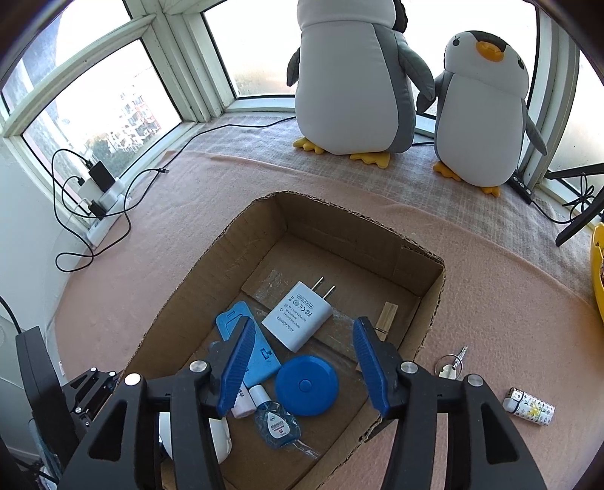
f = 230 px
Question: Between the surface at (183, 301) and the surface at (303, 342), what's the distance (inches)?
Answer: I get 4 in.

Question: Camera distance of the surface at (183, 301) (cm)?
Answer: Depth: 18 cm.

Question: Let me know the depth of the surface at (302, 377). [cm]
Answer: Approximately 16 cm.

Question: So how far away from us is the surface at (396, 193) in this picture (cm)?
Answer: Maybe 26 cm.

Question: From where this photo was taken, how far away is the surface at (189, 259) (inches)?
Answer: Close to 11 in.

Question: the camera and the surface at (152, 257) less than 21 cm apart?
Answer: no

